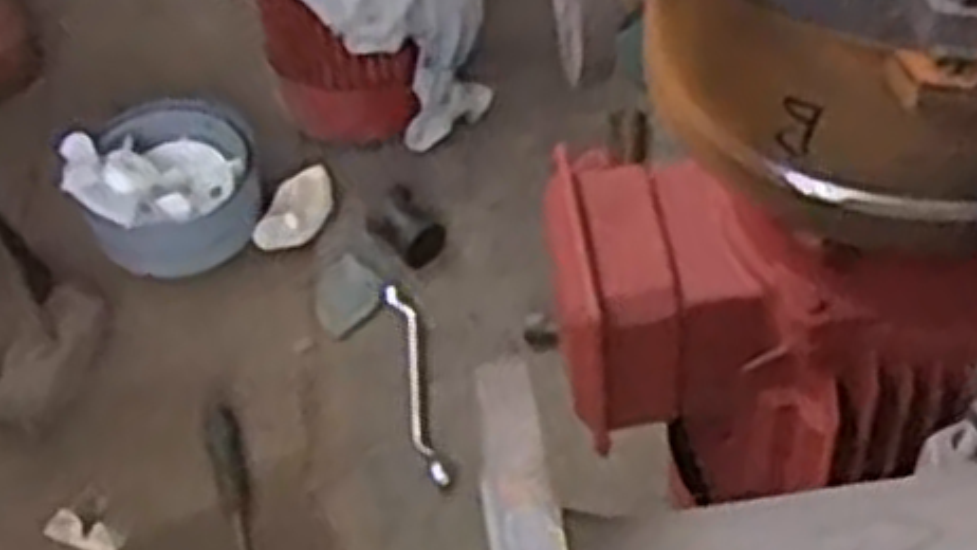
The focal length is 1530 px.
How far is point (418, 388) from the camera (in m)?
1.47
